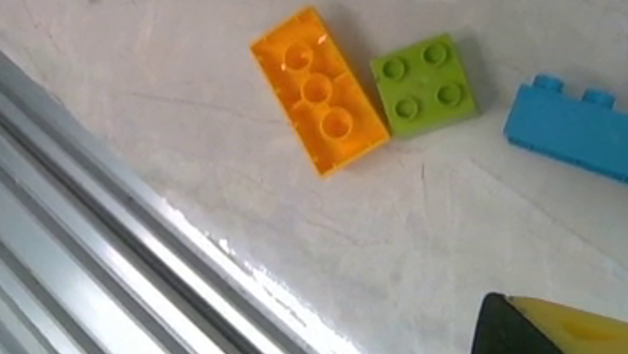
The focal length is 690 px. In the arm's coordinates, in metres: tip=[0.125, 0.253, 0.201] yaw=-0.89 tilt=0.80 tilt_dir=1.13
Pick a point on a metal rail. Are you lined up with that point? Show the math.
Metal rail: at (101, 231)
Where the gripper would land if it went straight down: (429, 277)
Error right in the picture ≈ -0.151 m
Error up in the picture ≈ 0.020 m
Picture right, in the arm's axes = (cos(yaw), sin(yaw)) = (cos(-0.89), sin(-0.89)) = (0.629, -0.777)
Picture up, in the arm's axes = (-sin(yaw), cos(yaw)) = (0.777, 0.629)
Move = error right × picture right + error up × picture up = -0.151 × (0.629, -0.777) + 0.020 × (0.777, 0.629) = (-0.079, 0.130) m
Target = tip + move = (0.125, 0.253) + (-0.079, 0.130) = (0.046, 0.383) m
Distance to move = √((-0.079)² + 0.130²) = 0.152 m
Lined up (within 0.02 m)? 0.152 ≥ 0.02, so no
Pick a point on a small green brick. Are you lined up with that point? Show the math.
Small green brick: at (424, 85)
Where the gripper would land if it went straight down: (429, 277)
Error right in the picture ≈ 0.007 m
Error up in the picture ≈ 0.070 m
Picture right, in the arm's axes = (cos(yaw), sin(yaw)) = (cos(-0.89), sin(-0.89)) = (0.629, -0.777)
Picture up, in the arm's axes = (-sin(yaw), cos(yaw)) = (0.777, 0.629)
Move = error right × picture right + error up × picture up = 0.007 × (0.629, -0.777) + 0.070 × (0.777, 0.629) = (0.059, 0.039) m
Target = tip + move = (0.125, 0.253) + (0.059, 0.039) = (0.184, 0.292) m
Distance to move = √(0.059² + 0.039²) = 0.071 m
Lined up (within 0.02 m)? 0.071 ≥ 0.02, so no
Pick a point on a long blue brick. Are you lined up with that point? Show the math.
Long blue brick: at (621, 143)
Where the gripper would land if it went straight down: (429, 277)
Error right in the picture ≈ 0.067 m
Error up in the picture ≈ 0.043 m
Picture right, in the arm's axes = (cos(yaw), sin(yaw)) = (cos(-0.89), sin(-0.89)) = (0.629, -0.777)
Picture up, in the arm's axes = (-sin(yaw), cos(yaw)) = (0.777, 0.629)
Move = error right × picture right + error up × picture up = 0.067 × (0.629, -0.777) + 0.043 × (0.777, 0.629) = (0.076, -0.025) m
Target = tip + move = (0.125, 0.253) + (0.076, -0.025) = (0.201, 0.228) m
Distance to move = √(0.076² + (-0.025)²) = 0.080 m
Lined up (within 0.02 m)? 0.080 ≥ 0.02, so no
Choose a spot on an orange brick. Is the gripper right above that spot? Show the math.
Orange brick: at (319, 90)
Where the gripper would land if it went straight down: (429, 277)
Error right in the picture ≈ -0.035 m
Error up in the picture ≈ 0.073 m
Picture right, in the arm's axes = (cos(yaw), sin(yaw)) = (cos(-0.89), sin(-0.89)) = (0.629, -0.777)
Picture up, in the arm's axes = (-sin(yaw), cos(yaw)) = (0.777, 0.629)
Move = error right × picture right + error up × picture up = -0.035 × (0.629, -0.777) + 0.073 × (0.777, 0.629) = (0.035, 0.073) m
Target = tip + move = (0.125, 0.253) + (0.035, 0.073) = (0.160, 0.326) m
Distance to move = √(0.035² + 0.073²) = 0.081 m
Lined up (within 0.02 m)? 0.081 ≥ 0.02, so no
